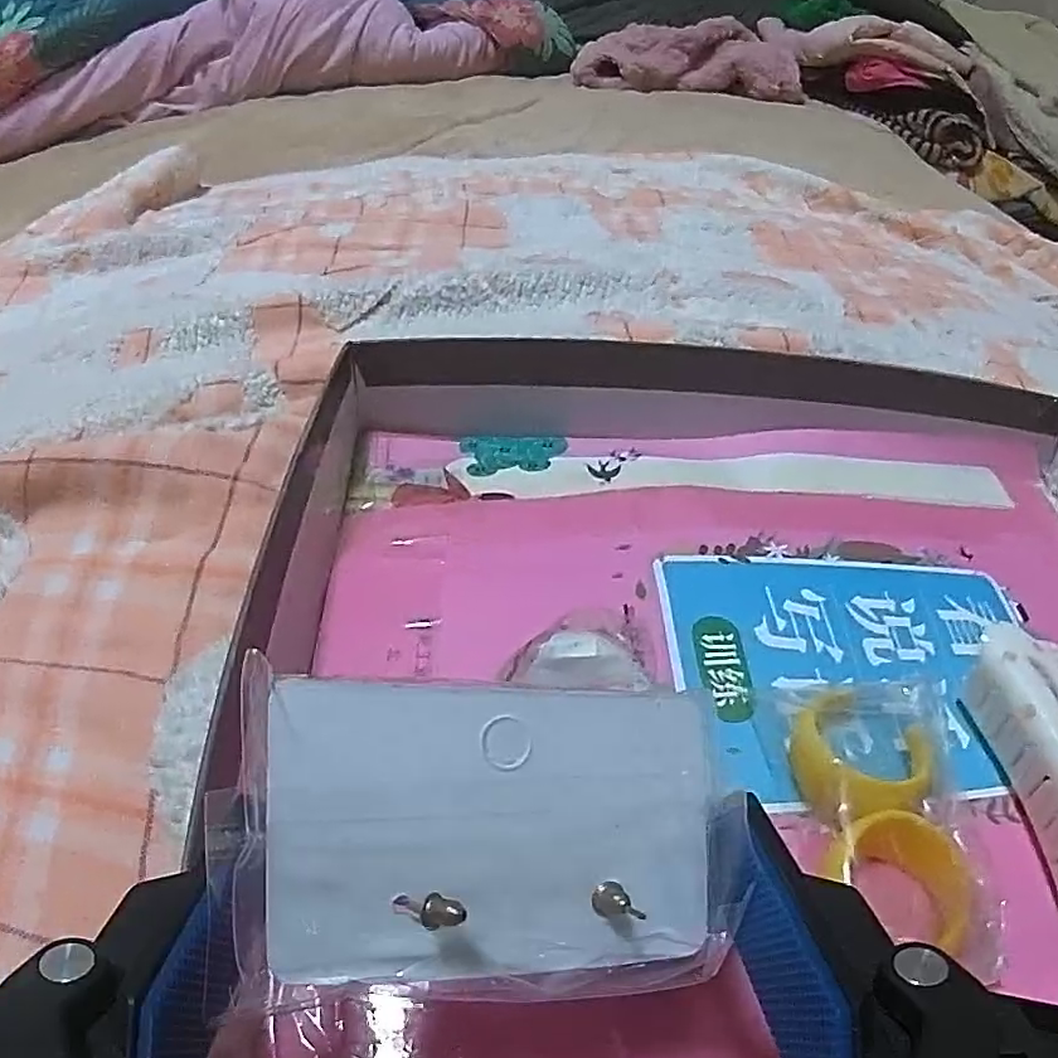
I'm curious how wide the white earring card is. 39 millimetres
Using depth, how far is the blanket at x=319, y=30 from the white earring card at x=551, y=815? 1385 millimetres
